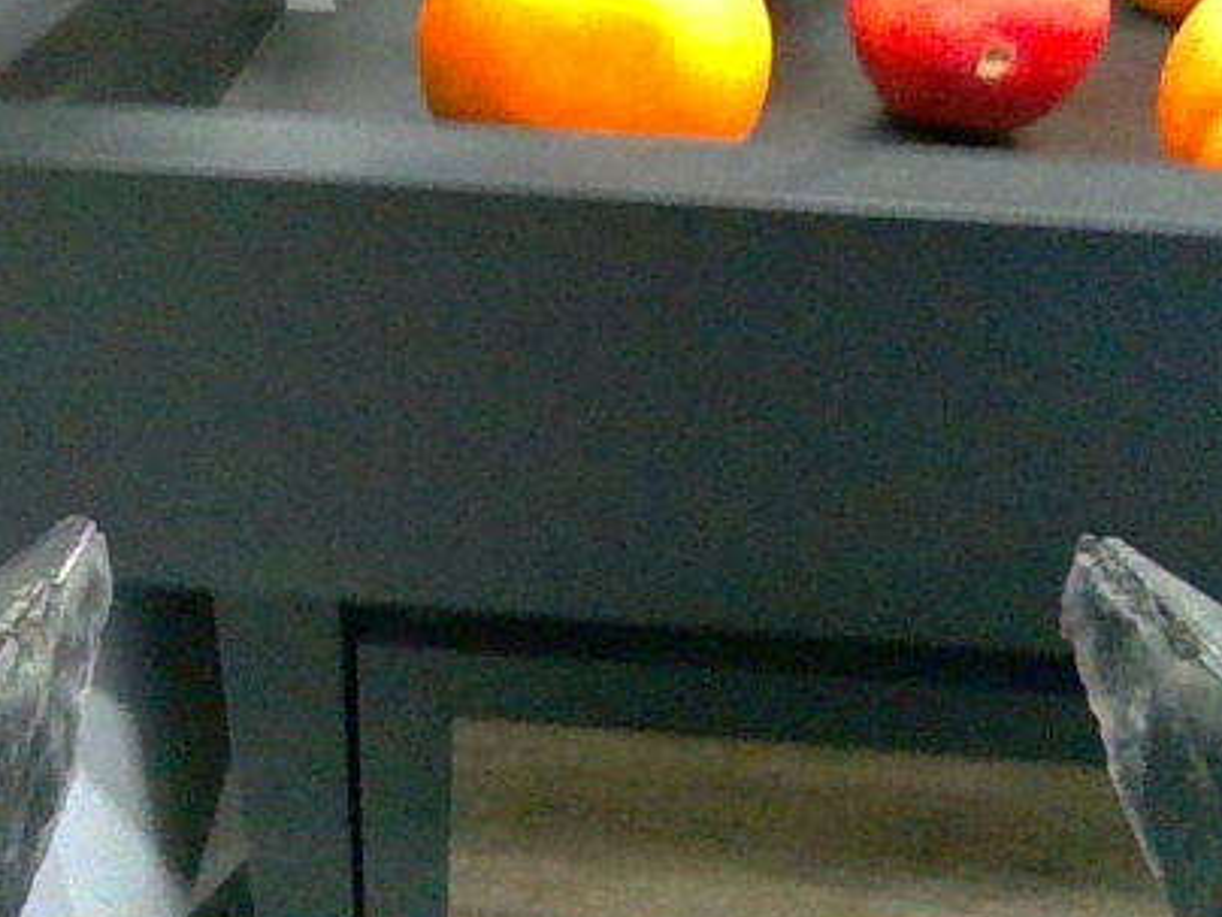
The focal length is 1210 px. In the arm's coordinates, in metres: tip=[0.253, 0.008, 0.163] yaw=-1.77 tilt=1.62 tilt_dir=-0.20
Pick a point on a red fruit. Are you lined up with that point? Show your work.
Red fruit: at (981, 1)
Where the gripper would land if lowered straight down: (571, 715)
Error right in the image ≈ 0.133 m
Error up in the image ≈ 0.257 m
Image right, in the arm's axes = (cos(yaw), sin(yaw)) = (cos(-1.77), sin(-1.77)) = (-0.198, -0.980)
Image up, in the arm's axes = (-sin(yaw), cos(yaw)) = (0.980, -0.198)
Move = error right * image right + error up * image up = 0.133 * (-0.198, -0.980) + 0.257 * (0.980, -0.198) = (0.226, -0.181) m
Target = tip + move = (0.253, 0.008) + (0.226, -0.181) = (0.479, -0.173) m
Length of the move = sqrt(0.226^2 + (-0.181)^2) = 0.290 m
Lined up (within 0.02 m)? 0.290 >= 0.02, so no
